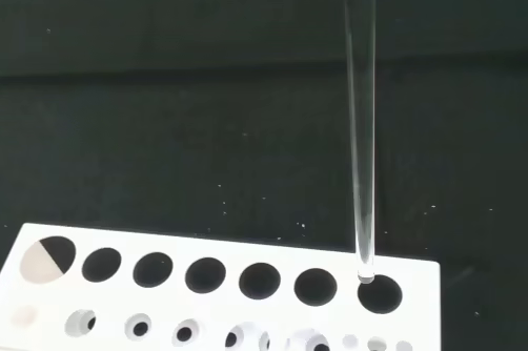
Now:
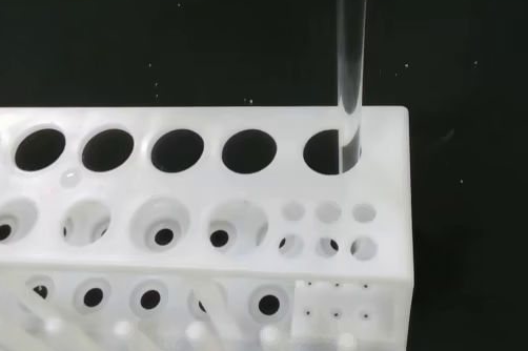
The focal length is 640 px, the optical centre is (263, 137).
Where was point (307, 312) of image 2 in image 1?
out of view
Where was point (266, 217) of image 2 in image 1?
[329, 343]
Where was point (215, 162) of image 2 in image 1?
[289, 293]
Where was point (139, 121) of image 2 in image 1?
[228, 253]
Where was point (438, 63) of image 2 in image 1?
[459, 207]
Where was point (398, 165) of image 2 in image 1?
[431, 311]
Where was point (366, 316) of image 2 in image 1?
out of view
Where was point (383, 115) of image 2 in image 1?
[420, 268]
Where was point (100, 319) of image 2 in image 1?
out of view
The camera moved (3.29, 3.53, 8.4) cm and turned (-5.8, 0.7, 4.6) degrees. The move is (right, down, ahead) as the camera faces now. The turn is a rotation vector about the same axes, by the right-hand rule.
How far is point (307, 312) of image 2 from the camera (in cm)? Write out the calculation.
Same point in image 1: out of view, so can't triangulate
Estimated depth: about 28.7 cm
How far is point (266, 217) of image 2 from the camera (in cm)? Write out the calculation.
Same point in image 1: (329, 343)
Lens distortion: small
With the camera's turn undone = (329, 343) rotated by (5.8, -0.7, -4.6) degrees = (333, 268)
Disparity in x = 333 - 266 = 67 px
Pixels from centre = 333 - 263 = 70 px
Depth = (focal length * move right - pixels from centre * move ahead) / disparity = (640 * 3.29 - 70 * 8.4) / 67 = (2105.6 - 588) / 67 = 1517.6 / 67 = 22.7 cm
